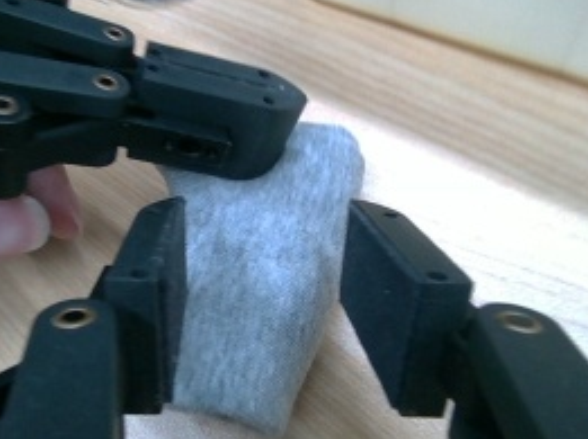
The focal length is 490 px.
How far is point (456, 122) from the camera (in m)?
0.152
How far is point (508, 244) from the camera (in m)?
0.129
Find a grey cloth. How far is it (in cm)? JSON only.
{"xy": [266, 221], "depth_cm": 10.8}
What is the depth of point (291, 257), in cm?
10.2
